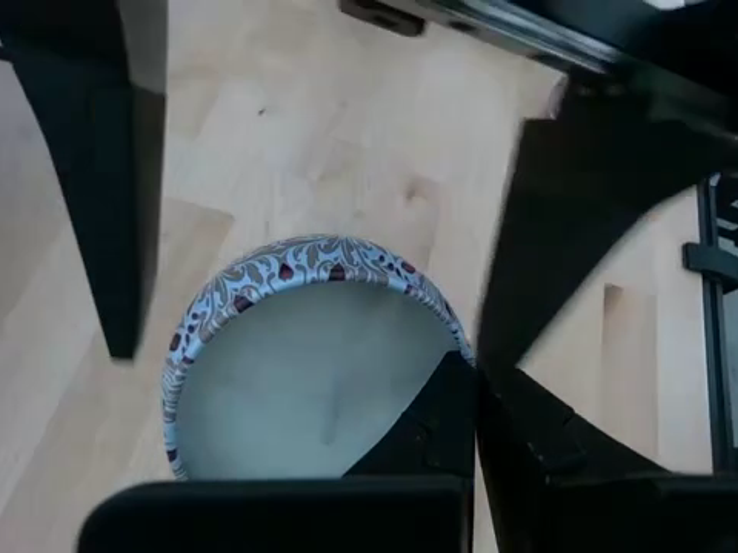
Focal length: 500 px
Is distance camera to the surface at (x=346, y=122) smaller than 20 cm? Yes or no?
no
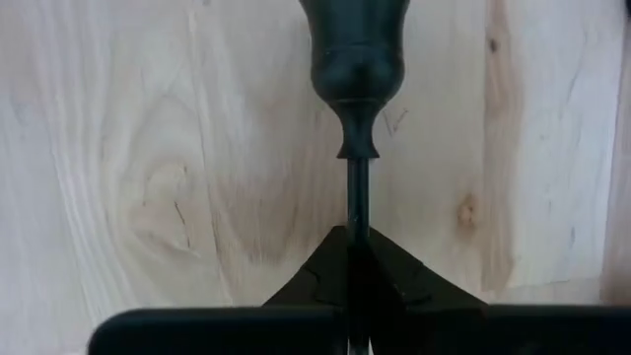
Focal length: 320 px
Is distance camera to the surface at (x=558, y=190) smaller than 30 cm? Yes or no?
yes
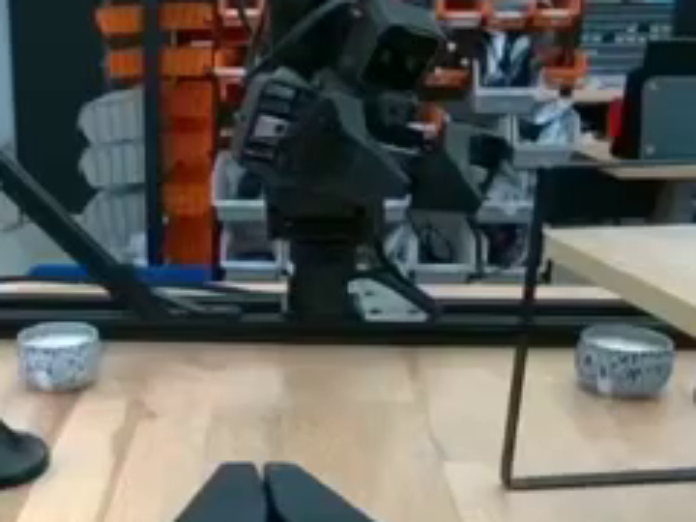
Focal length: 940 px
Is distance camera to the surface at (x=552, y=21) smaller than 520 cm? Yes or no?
yes
